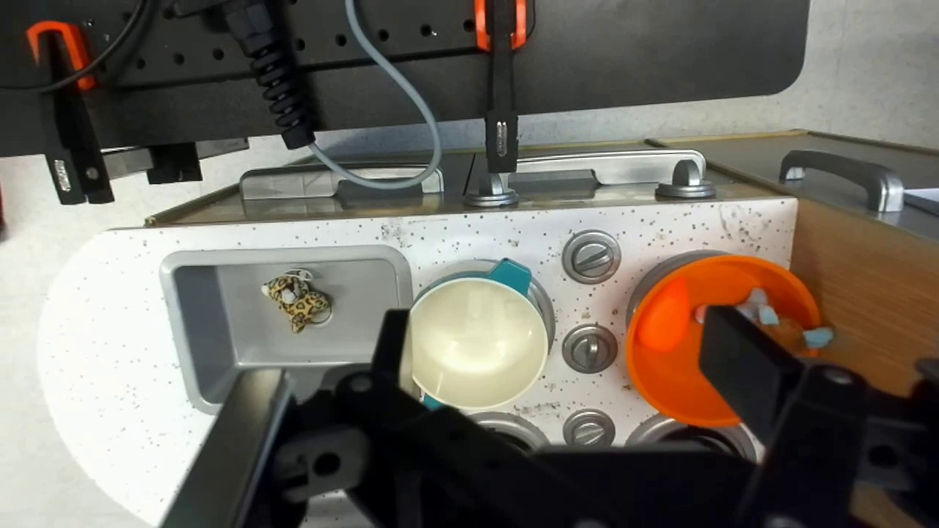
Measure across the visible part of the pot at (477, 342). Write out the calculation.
Actual span ≈ 12.3 cm
Edge pixels: (457, 278), (497, 405)
Span in the image = √((497 - 457)² + (405 - 278)²) = 133 px
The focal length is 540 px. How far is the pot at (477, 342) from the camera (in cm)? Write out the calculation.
Depth = focal length · actual span / span in the image = 540 · 12.3 / 133 = 49.9 cm
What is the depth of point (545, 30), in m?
0.32
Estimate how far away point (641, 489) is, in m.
0.08
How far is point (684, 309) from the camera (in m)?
0.46
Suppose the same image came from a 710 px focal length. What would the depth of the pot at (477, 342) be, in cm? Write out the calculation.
Depth = focal length · actual span / span in the image = 710 · 12.3 / 133 = 65.7 cm
